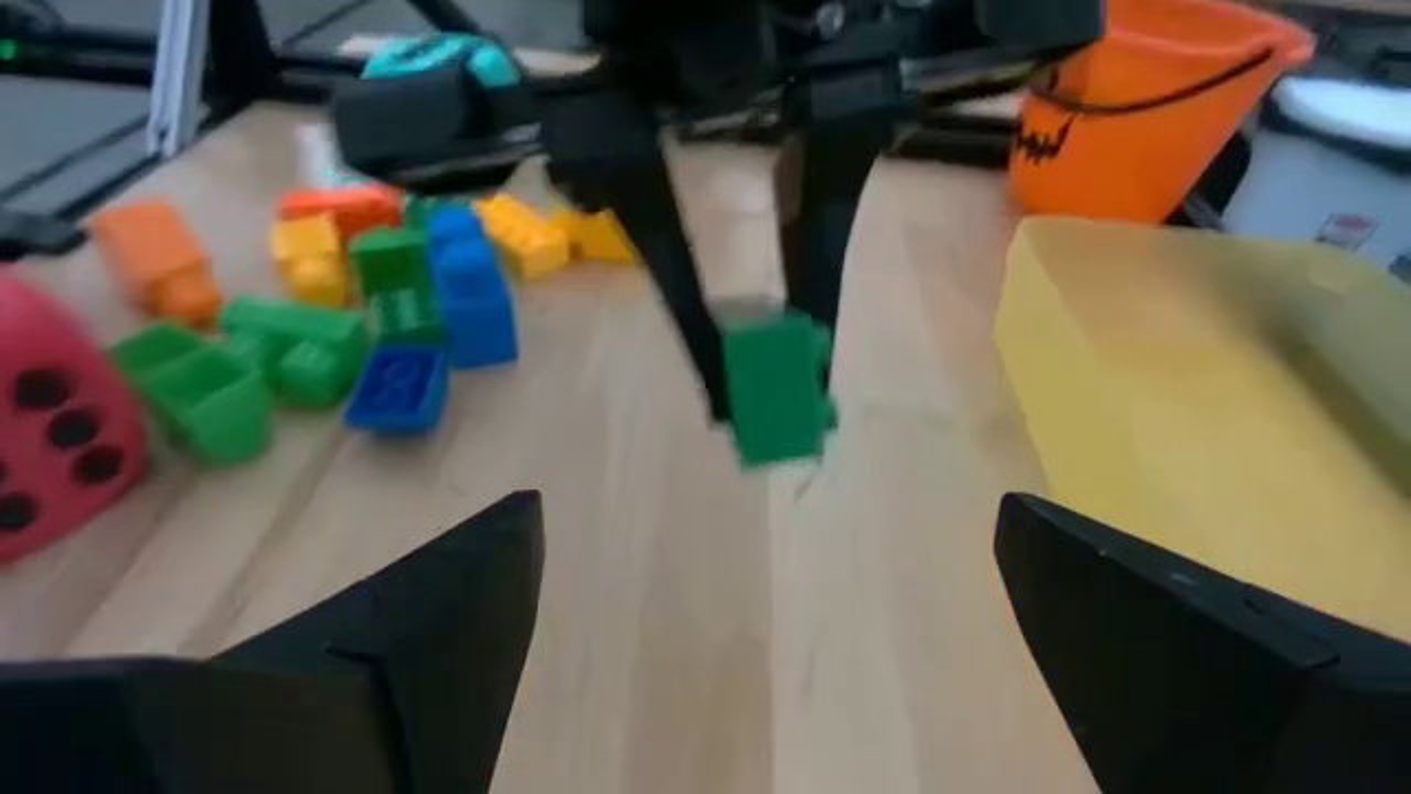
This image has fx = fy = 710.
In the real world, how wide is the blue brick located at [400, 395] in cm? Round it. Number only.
4

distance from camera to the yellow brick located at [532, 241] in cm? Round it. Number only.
40

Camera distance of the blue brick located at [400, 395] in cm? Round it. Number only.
30

